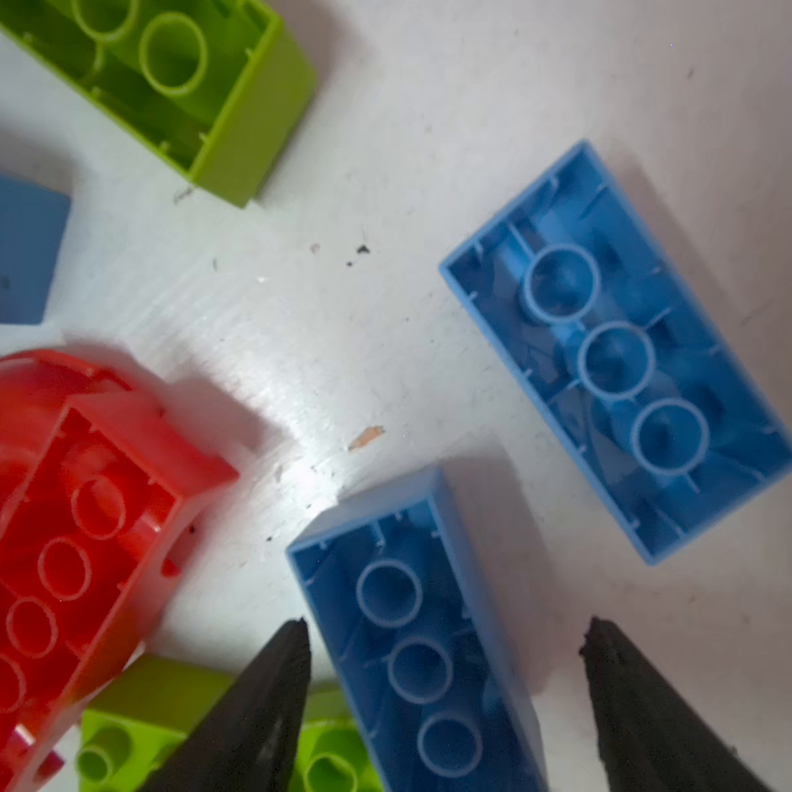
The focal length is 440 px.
(1) If the gripper moved a little to the left in this view, would it get closer to the red lego at pixel (76, 579)?
Solution: yes
(2) Which way should a wrist camera swing, left or right, to re-center its view from the green brick at pixel (199, 72) to the blue brick at pixel (384, 565)?
Solution: right
(3) If the green brick at pixel (199, 72) were moved farther out on its current side of the gripper, which way would it go in the image, left or right?
Solution: left
(4) In the image, which direction should the blue brick at pixel (384, 565) be nudged to increase its distance from the blue lego at pixel (565, 282), right or left?
Solution: left
(5) Suppose the image were accidentally flipped horizontally. Would the red lego at pixel (76, 579) then show up to the left or right of the blue lego at pixel (565, 282)?
Solution: right
